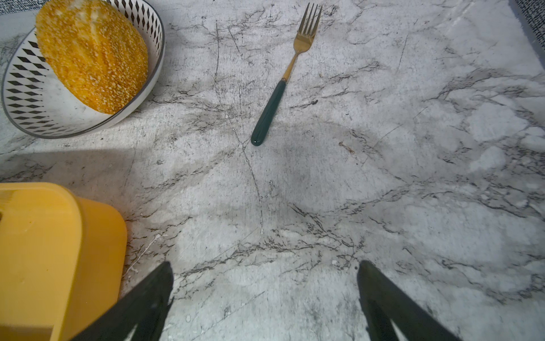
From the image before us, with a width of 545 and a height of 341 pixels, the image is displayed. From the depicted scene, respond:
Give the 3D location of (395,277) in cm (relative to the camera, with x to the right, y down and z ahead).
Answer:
(11.8, 9.5, 17.4)

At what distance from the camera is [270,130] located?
22.9cm

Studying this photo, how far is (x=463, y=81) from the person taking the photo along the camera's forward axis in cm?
22.6

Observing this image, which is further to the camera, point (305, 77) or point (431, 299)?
point (305, 77)

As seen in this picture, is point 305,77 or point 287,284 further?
point 305,77

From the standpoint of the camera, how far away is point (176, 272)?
0.627ft

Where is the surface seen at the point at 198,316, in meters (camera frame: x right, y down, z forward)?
(-0.063, 0.131, 0.179)

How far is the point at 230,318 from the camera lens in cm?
17.6

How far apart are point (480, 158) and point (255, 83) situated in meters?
0.26

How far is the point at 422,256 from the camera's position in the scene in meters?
0.18

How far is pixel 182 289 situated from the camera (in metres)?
0.19

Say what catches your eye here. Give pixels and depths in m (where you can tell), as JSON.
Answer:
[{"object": "storage box", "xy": [44, 251], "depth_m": 0.205}, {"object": "plate", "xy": [29, 97]}]

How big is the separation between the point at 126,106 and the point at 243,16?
209mm

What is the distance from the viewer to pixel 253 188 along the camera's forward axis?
21.0cm

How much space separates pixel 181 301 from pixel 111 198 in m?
0.13

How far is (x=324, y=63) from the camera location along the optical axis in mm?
251

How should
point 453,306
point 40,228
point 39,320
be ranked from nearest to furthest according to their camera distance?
1. point 453,306
2. point 39,320
3. point 40,228

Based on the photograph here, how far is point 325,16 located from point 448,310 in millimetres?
343
